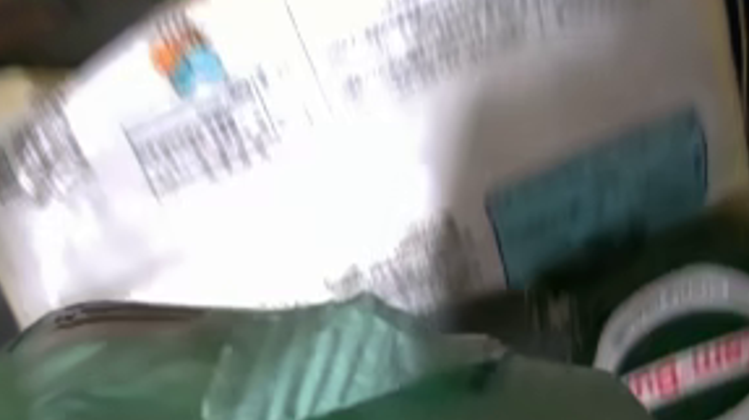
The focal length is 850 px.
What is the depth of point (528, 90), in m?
0.205
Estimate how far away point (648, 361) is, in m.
0.228
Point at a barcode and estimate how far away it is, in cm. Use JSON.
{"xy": [215, 136], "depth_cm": 19.9}
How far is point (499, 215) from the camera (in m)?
0.217
